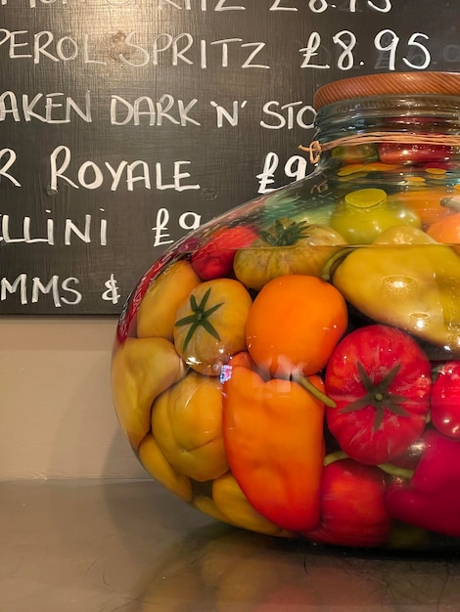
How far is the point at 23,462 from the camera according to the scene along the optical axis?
3.02ft

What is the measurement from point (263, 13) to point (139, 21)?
5.7 inches

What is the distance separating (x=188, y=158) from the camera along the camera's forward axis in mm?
901

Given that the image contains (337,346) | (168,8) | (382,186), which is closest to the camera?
(337,346)

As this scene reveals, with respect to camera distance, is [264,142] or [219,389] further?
[264,142]

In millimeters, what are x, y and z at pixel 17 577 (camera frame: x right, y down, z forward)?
(-158, 201, 569)

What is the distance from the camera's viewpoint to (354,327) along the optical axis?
1.64 feet

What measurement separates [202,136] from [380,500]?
1.74 ft

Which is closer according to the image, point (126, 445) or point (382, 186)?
point (382, 186)

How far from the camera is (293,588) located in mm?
525

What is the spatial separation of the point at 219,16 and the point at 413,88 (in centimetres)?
38

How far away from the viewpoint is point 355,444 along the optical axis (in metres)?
0.49

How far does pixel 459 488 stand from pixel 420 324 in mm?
111

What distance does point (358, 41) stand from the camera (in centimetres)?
89

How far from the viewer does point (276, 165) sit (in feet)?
2.96

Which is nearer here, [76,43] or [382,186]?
[382,186]

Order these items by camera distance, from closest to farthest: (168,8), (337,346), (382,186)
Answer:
1. (337,346)
2. (382,186)
3. (168,8)

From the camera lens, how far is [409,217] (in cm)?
58

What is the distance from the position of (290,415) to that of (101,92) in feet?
1.79

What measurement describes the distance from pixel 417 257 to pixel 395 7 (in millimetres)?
492

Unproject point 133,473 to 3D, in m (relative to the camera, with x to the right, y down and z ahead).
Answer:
(-0.11, 0.20, 0.91)

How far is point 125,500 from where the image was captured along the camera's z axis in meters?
0.81

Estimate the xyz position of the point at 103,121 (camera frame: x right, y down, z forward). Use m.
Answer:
(-0.15, -0.22, 0.90)
